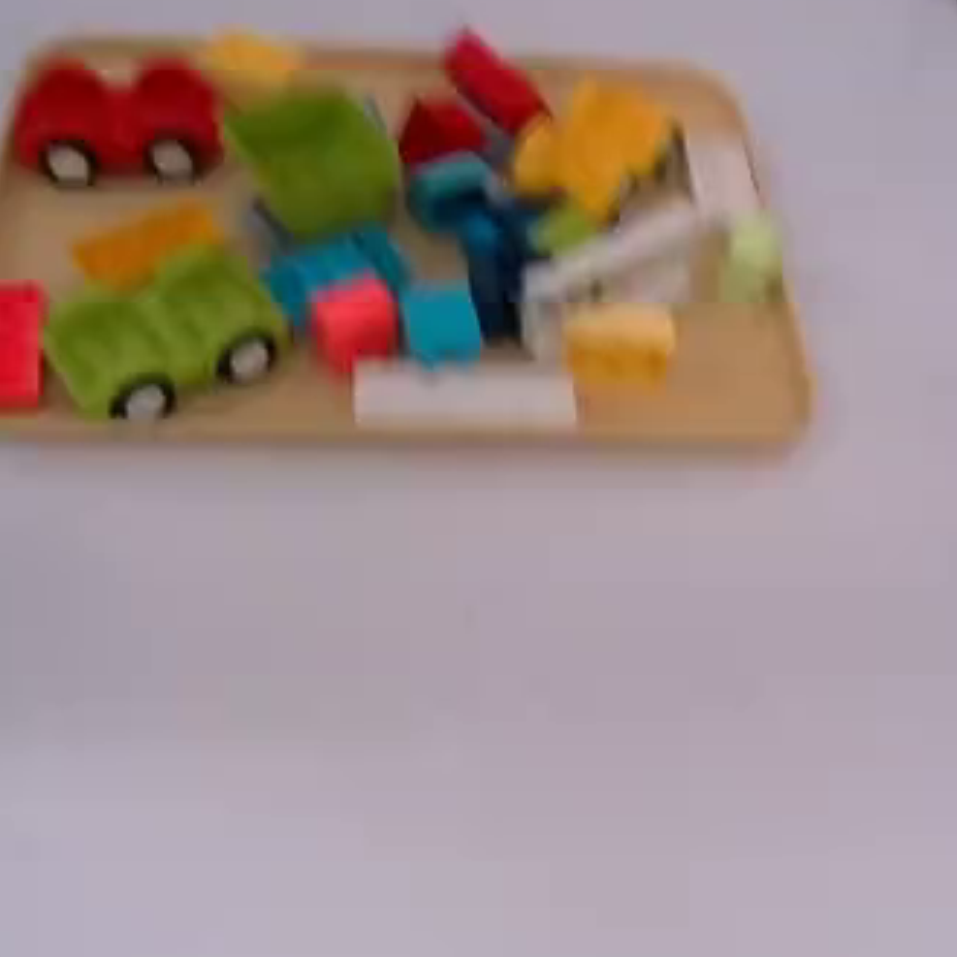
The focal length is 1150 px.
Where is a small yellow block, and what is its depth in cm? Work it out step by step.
Position in the image: (621, 338)
Edge pixels: (565, 346), (676, 346)
Apparent span = 676 - 565 = 111 px
Real span ~ 4.8 cm
Distance from the camera = focal length * real span / apparent span = 1150 * 4.8 / 111 = 49.7 cm
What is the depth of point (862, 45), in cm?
69.2
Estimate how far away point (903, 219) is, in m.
0.609
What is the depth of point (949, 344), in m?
0.561
